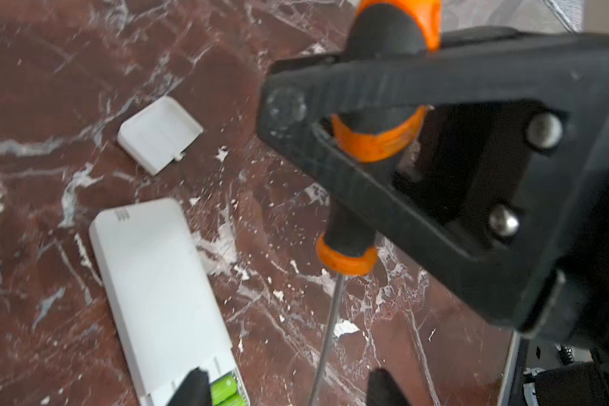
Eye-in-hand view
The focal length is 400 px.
If someone pokes the right side of the open white remote located at (162, 297) from the camera's perspective, does it slide farther or closer with respect to the orange-black screwdriver located at (395, 18)?
Answer: farther
Is `depth(the orange-black screwdriver located at (395, 18)) - depth(the open white remote located at (162, 297))` negative or positive?
Answer: negative
If y increases upward from the bottom of the image, is the y of the orange-black screwdriver located at (395, 18) minus the y of the open white remote located at (162, 297) negative or positive?
Answer: positive
In this photo, which edge of the open white remote located at (162, 297) faces toward the orange-black screwdriver located at (395, 18): left or right?
Answer: right
Assuming they are the same real size, which would fill less of this camera's frame, the open white remote located at (162, 297) or the orange-black screwdriver located at (395, 18)?
Answer: the open white remote
